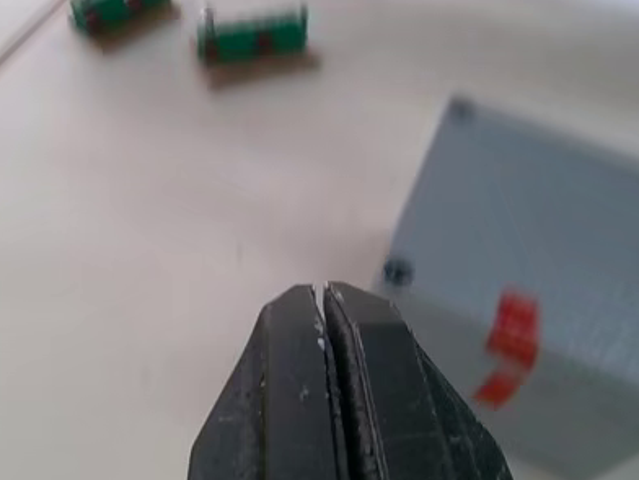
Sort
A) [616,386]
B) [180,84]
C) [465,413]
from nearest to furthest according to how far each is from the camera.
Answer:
[465,413]
[616,386]
[180,84]

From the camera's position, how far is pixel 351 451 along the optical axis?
65mm

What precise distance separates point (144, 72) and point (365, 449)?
237 millimetres

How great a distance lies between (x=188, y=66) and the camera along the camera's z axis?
0.890 feet

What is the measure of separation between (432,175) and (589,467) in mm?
87

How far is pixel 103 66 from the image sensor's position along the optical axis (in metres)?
0.268

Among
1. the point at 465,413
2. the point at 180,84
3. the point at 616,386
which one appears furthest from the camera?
the point at 180,84

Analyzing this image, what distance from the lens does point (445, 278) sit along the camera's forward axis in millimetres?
147

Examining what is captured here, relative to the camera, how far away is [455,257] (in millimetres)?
151

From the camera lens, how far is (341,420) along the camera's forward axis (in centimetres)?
6.8

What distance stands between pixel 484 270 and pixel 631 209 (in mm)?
46

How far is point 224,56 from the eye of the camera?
257 millimetres

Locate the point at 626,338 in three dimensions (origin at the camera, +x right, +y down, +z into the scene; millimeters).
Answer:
(67, 22, 145)

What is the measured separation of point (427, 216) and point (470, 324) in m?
0.029

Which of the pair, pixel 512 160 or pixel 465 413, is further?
pixel 512 160

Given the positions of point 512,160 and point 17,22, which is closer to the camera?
point 512,160

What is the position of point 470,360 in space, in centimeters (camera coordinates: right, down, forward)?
(3.5, 2.8, 15.3)

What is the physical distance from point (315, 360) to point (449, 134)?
0.117 metres

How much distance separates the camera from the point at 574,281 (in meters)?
0.151

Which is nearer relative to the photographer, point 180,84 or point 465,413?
point 465,413

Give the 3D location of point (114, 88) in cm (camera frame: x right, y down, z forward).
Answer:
(-8.5, -6.3, 26.0)

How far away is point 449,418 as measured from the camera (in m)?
0.069
